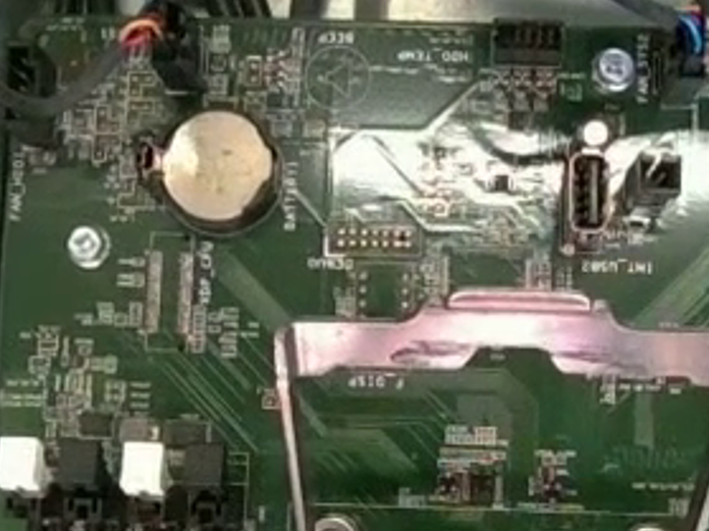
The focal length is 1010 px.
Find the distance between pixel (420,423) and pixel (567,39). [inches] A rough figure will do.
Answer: 3 in
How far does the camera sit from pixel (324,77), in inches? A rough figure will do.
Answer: 8 in
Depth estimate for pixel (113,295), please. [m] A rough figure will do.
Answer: 0.19 m
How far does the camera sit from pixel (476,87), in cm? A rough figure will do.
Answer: 19 cm
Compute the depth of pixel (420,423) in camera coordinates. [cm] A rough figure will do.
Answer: 18 cm
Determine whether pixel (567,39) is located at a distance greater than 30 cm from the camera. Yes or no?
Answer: No
